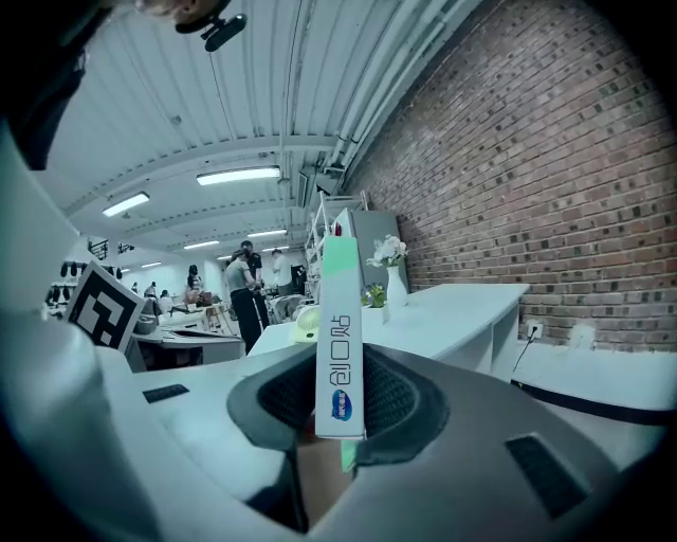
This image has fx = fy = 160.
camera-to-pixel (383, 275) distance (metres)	1.47
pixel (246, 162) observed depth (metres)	2.11
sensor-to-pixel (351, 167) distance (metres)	2.38
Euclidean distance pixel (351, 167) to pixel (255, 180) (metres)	1.89
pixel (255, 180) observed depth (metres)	2.72
